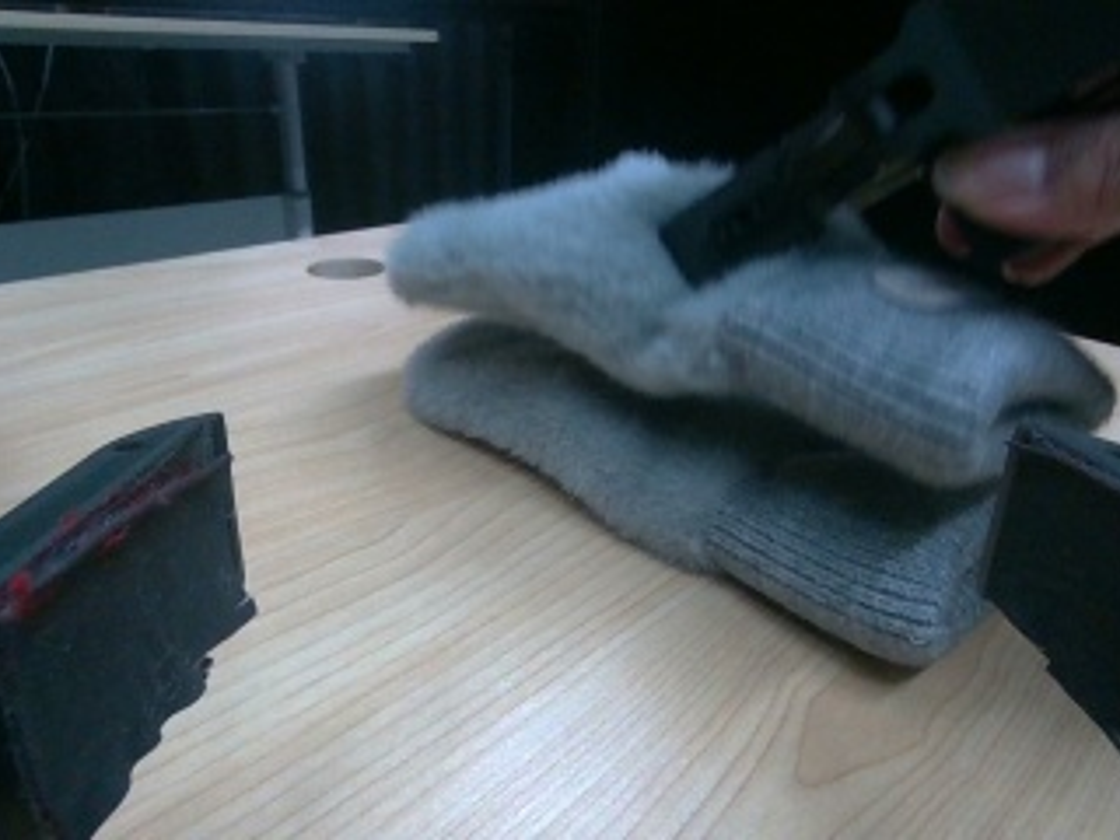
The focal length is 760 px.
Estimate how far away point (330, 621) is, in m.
0.192
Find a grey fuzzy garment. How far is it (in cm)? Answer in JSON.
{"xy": [834, 341], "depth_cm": 16.9}
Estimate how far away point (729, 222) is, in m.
0.195
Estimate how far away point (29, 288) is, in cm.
43.1
